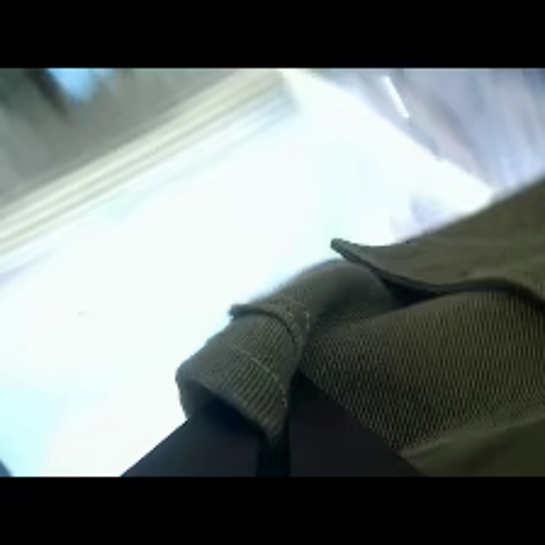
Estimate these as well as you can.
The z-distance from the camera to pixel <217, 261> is 87 cm.
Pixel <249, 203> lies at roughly 94 cm from the camera.
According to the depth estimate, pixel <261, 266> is 84 cm from the camera.
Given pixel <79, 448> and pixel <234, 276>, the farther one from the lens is pixel <234, 276>.
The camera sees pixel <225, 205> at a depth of 95 cm.
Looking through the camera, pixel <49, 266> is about 97 cm away.
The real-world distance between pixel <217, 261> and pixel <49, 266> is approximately 30 cm.
